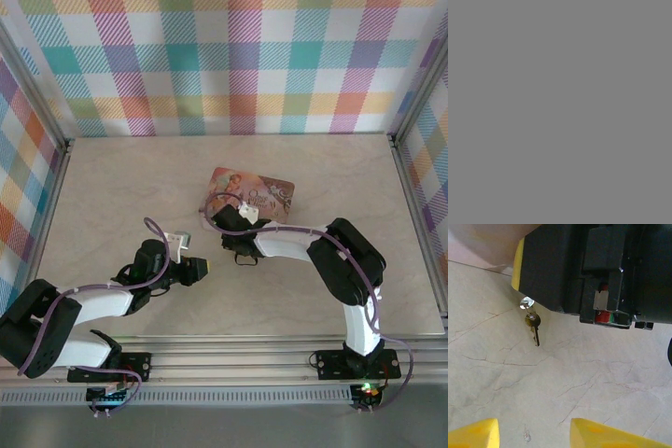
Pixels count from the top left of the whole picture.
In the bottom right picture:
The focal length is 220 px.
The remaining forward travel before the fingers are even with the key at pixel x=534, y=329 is 0.112 metres.
